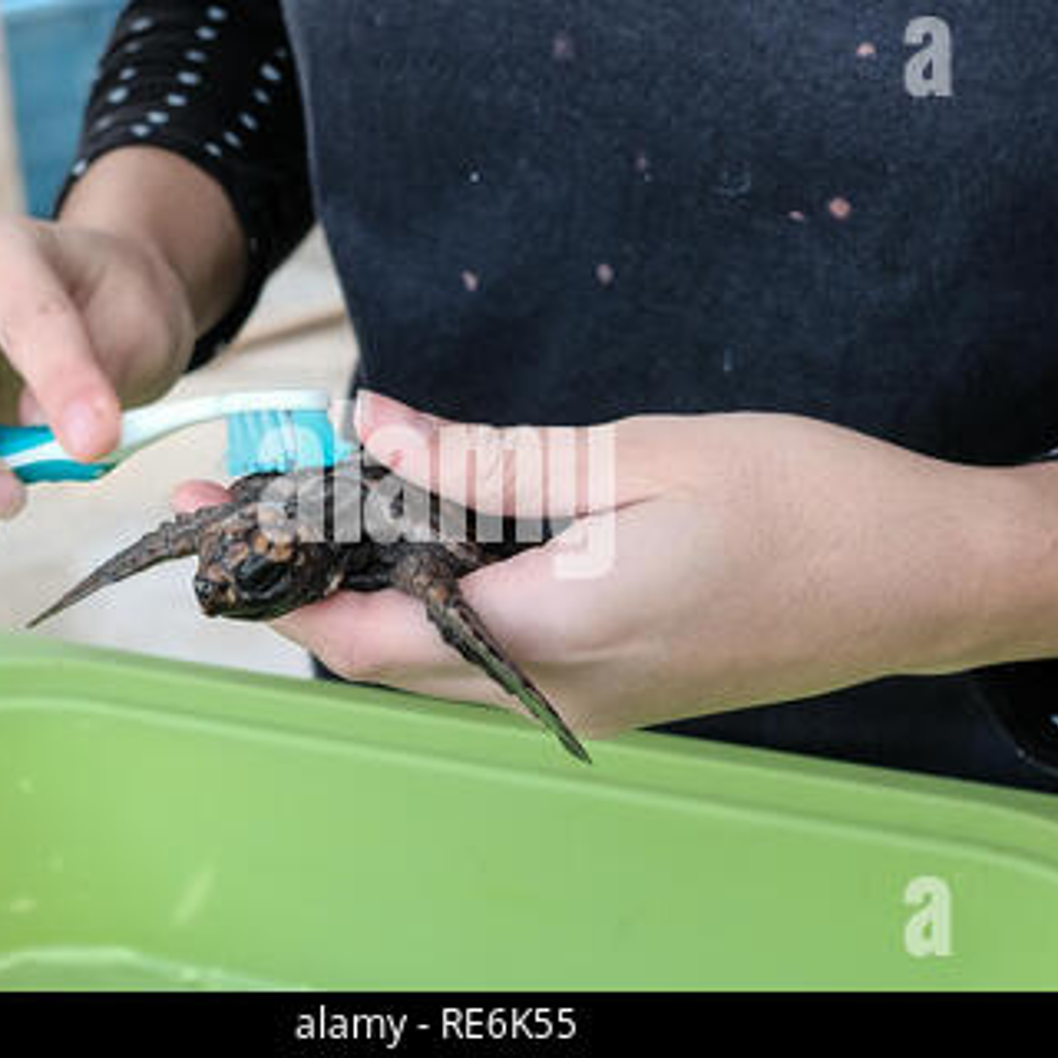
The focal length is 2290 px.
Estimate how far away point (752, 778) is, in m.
0.68
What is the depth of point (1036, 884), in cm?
65.8
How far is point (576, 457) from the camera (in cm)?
56.5
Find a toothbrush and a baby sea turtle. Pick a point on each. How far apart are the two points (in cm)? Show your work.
Toothbrush: at (249, 438), depth: about 67.5 cm
Baby sea turtle: at (342, 557), depth: about 63.4 cm
Gap in the image plane: about 4.5 cm
Depth gap = 67.5 - 63.4 = 4.1 cm
Distance = sqrt(gap in the image plane^2 + depth gap^2) = sqrt(4.5^2 + 4.1^2) = 6.1 cm
